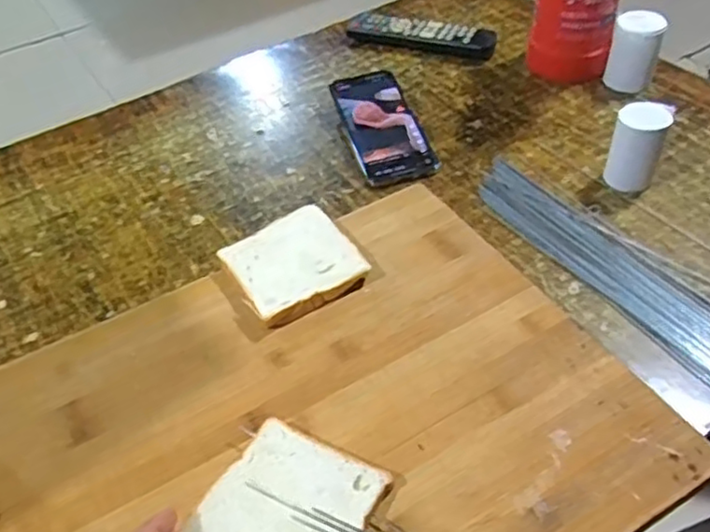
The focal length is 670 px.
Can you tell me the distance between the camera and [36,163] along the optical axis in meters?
0.72

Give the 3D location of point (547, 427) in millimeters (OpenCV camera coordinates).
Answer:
(130, 108, 454)

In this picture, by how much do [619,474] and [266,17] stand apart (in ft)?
6.83

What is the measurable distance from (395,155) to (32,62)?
74.32 inches

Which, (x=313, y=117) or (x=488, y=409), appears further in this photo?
(x=313, y=117)

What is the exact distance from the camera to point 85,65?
7.022 ft

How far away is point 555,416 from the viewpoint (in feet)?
1.50

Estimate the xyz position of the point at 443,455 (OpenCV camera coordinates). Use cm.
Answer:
(5.8, 12.5, 44.7)

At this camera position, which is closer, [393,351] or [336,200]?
[393,351]

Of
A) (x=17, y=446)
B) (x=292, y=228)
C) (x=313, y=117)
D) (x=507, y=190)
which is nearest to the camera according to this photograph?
(x=17, y=446)

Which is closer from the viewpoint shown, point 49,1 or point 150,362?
point 150,362

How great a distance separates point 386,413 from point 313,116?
393 mm

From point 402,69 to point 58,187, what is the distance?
404 millimetres

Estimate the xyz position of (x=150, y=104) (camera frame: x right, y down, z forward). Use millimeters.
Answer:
(-237, -188, 782)

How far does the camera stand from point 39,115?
6.727 ft

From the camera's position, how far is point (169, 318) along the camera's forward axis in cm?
54.3

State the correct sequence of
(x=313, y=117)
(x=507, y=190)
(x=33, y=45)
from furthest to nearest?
(x=33, y=45), (x=313, y=117), (x=507, y=190)

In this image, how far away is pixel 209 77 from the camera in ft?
2.70

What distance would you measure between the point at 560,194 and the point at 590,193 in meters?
0.03

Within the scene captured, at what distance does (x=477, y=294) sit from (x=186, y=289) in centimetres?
24.0

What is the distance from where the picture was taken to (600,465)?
430 mm

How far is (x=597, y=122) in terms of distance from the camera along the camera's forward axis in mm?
713

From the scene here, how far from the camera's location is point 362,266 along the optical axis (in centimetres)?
54.6
